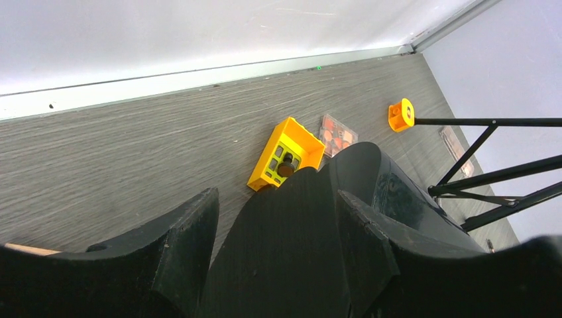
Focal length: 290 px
**Point (77,111) is how far from the camera? Tell me briefly.**
The depth of point (77,111) is 25.1 centimetres.

**Please tell me the depth of point (295,130) as seen from the camera. Tell me briefly.**
The distance from the camera to point (295,130) is 37.3 centimetres.

**How far is point (32,300) from where the picture was taken? Tell me briefly.**
In this image, the depth of point (32,300) is roughly 4.2 centimetres.

**Compute the depth of point (14,136) in camera coordinates. Tell me briefly.**
The distance between the lens and point (14,136) is 22.0 centimetres.

**Tell me the distance from the viewpoint to point (30,136). Tell me briefly.**
Point (30,136) has a depth from the camera of 22.6 centimetres.

